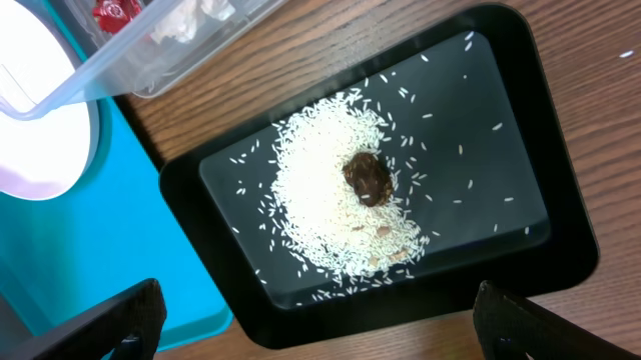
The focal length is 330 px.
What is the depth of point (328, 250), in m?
0.282
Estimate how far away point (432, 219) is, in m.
0.252
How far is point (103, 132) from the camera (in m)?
0.299
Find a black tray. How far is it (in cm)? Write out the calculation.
Pixel: (539, 261)
Opposite edges: (195, 247), (561, 135)
Apparent size = √((561 - 195)² + (247 - 135)²) = 383 px
True size ≈ 27.1 cm
Depth = focal length · true size / apparent size = 330 · 27.1 / 383 = 23.3 cm
